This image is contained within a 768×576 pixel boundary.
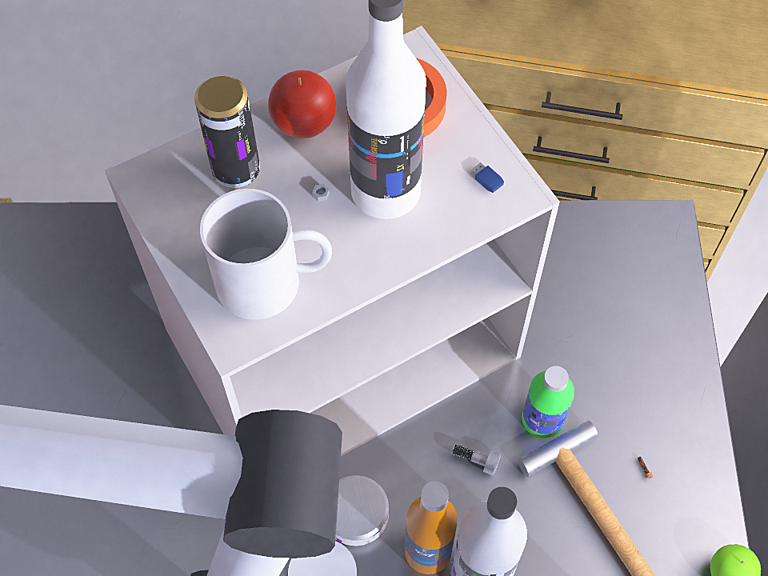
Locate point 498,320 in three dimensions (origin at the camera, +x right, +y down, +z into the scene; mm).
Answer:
(159, 45, 1551)

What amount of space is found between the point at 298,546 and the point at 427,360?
778mm

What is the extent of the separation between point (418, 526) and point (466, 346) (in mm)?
344

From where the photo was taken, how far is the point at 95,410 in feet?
5.018

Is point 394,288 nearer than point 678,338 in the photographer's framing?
Yes

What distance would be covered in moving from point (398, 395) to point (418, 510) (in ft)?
0.884

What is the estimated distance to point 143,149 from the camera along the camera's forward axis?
2864 millimetres

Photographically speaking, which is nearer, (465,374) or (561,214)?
(465,374)

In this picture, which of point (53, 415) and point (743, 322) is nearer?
point (53, 415)

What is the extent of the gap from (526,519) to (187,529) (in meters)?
0.439

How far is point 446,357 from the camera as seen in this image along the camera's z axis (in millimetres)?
1558

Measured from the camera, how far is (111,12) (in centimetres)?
308.2

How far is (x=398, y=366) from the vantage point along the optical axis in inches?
61.06

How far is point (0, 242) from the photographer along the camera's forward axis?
1656 millimetres

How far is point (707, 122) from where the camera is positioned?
2.119 meters

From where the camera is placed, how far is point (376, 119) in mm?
1053

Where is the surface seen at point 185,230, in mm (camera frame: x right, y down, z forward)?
(-212, -62, 1199)
